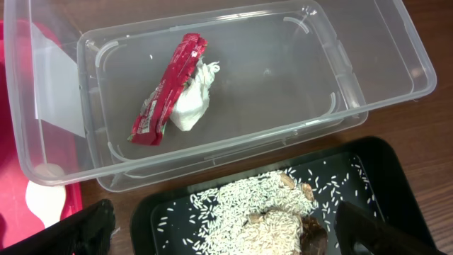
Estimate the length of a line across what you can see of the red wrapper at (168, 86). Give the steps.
Real size ≈ 13.0 cm
Edge pixels: (141, 144), (194, 33)
Size in the image = √((194 − 141)² + (144 − 33)²) = 123 px
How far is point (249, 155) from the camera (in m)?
0.254
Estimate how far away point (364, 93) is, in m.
0.269
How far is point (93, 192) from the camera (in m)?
0.224
